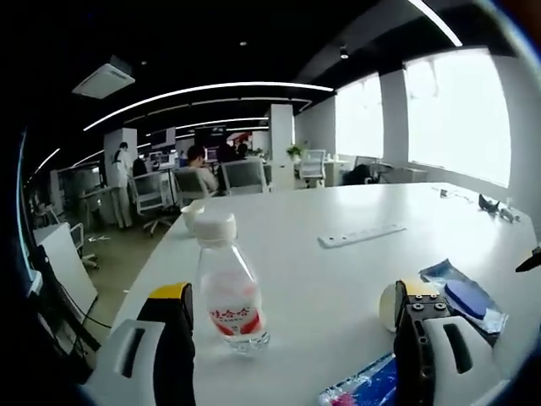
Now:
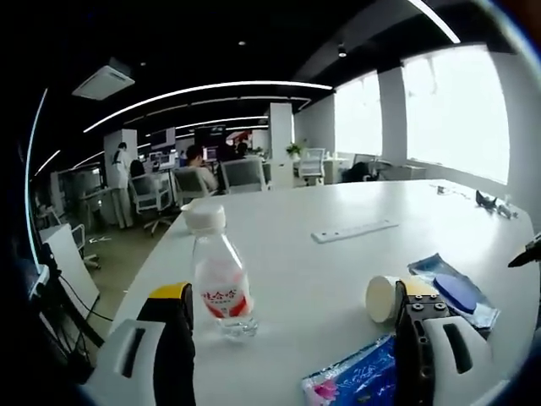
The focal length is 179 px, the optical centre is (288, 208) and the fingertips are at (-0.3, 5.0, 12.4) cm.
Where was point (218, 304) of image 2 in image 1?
[228, 323]
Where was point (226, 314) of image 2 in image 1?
[237, 331]
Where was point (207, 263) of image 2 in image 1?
[214, 275]
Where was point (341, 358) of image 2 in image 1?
[357, 370]
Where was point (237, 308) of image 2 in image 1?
[249, 325]
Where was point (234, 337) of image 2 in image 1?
[244, 352]
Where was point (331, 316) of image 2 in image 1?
[344, 327]
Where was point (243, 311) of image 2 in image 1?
[256, 328]
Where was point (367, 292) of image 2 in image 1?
[380, 301]
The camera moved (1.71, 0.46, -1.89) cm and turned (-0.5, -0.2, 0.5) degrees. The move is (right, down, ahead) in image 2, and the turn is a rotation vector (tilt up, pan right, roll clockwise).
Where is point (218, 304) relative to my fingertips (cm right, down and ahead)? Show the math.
Same point in image 1: (228, 323)
Lens distortion: too large to triangulate
Depth ~ 14.3 cm
Right of the camera ~ -6.6 cm
Down from the camera ~ 9.2 cm
From the fingertips = (right, down, depth) - fingertips = (-6.6, 9.2, 14.3) - (-0.3, 5.0, 12.4) = (-6.3, 4.2, 1.9) cm
Between the fingers? no
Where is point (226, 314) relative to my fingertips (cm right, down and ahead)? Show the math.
Same point in image 1: (237, 331)
Lens distortion: too large to triangulate
Depth ~ 14.9 cm
Right of the camera ~ -6.2 cm
Down from the camera ~ 10.6 cm
From the fingertips = (right, down, depth) - fingertips = (-6.2, 10.6, 14.9) - (-0.3, 5.0, 12.4) = (-5.9, 5.6, 2.5) cm
Between the fingers? no
